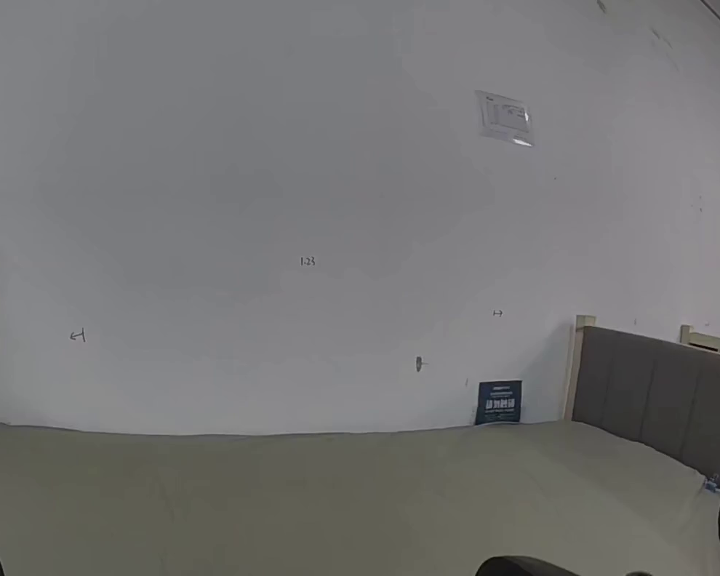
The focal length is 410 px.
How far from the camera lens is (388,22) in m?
1.186

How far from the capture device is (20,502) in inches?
18.91

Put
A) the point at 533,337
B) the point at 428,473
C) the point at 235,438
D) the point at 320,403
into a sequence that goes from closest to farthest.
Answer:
the point at 428,473 → the point at 235,438 → the point at 320,403 → the point at 533,337

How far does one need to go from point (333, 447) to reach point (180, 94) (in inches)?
40.75

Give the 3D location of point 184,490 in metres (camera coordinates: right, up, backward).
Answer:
(-0.319, -0.381, -0.659)

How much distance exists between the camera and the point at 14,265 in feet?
2.861

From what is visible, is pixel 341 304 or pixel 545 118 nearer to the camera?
pixel 341 304

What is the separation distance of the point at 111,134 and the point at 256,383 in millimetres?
810

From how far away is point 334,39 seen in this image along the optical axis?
1.136 meters

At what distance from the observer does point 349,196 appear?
3.764ft

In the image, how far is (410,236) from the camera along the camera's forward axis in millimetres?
1202

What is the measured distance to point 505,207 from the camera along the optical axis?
51.25 inches

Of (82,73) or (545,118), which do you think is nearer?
(82,73)

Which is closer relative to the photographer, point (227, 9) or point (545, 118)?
point (227, 9)

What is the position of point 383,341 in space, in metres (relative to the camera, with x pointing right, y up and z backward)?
(0.069, -0.149, -1.178)

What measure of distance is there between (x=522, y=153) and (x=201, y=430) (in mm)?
1338

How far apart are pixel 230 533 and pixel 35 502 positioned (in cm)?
37.5

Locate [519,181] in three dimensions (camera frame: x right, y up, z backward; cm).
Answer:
(53.9, 35.9, -132.0)

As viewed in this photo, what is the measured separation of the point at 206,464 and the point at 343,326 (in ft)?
1.733

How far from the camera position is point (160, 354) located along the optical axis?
995mm

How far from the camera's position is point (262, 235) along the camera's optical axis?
3.534ft

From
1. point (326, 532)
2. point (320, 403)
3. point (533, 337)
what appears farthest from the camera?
point (533, 337)

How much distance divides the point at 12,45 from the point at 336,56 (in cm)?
100.7
